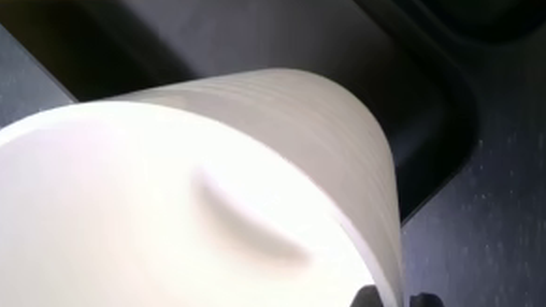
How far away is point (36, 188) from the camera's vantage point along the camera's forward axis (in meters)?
0.113

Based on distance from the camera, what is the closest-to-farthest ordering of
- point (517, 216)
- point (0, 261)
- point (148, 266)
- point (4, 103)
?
point (0, 261) → point (148, 266) → point (517, 216) → point (4, 103)

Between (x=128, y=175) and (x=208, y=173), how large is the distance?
0.026 m

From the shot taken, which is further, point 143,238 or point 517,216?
point 517,216

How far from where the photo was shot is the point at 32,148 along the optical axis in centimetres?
10.3

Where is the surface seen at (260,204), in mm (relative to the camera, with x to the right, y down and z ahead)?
(-2, 13, 161)

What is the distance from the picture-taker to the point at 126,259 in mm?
135

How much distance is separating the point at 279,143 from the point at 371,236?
0.019 meters

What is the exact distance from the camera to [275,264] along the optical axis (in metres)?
0.156

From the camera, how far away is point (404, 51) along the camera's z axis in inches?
8.23

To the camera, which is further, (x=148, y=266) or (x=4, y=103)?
(x=4, y=103)

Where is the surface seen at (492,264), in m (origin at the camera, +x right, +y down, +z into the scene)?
(0.080, 0.041, 0.216)

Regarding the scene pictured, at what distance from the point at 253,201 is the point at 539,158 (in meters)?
0.108

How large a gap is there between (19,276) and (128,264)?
0.024m

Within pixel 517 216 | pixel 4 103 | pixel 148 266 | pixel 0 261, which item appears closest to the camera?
pixel 0 261

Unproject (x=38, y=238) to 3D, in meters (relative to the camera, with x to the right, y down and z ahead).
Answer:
(-0.039, 0.014, 0.117)

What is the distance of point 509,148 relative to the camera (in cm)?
20.6

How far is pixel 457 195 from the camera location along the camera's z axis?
0.214 meters

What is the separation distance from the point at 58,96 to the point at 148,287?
5.15 inches

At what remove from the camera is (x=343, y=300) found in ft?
0.472

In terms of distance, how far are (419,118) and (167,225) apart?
102 mm

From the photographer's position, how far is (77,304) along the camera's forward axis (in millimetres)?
124

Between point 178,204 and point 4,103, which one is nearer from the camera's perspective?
point 178,204
